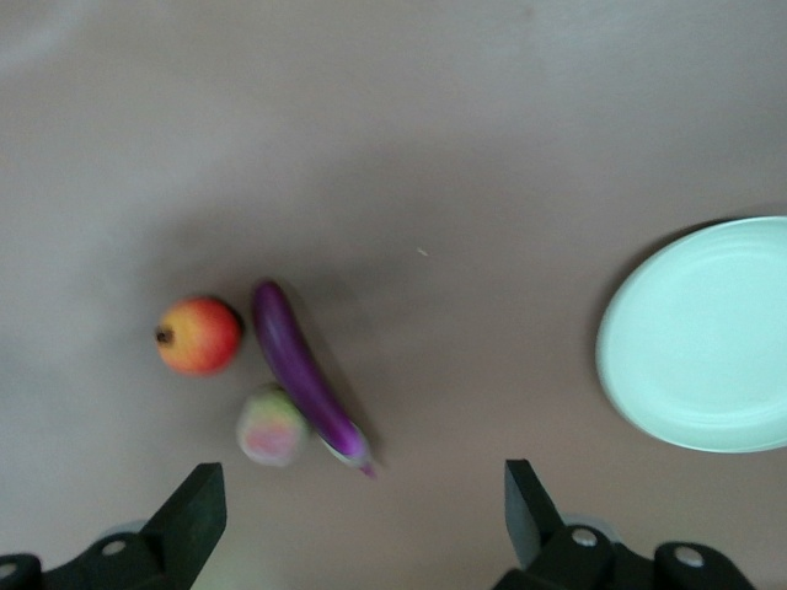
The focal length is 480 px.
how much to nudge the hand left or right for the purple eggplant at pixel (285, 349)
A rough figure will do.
Probably 10cm to the left.
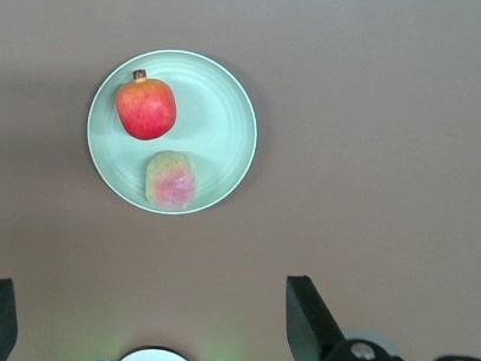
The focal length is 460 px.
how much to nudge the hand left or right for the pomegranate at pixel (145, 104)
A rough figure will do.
Probably 3cm to the left.
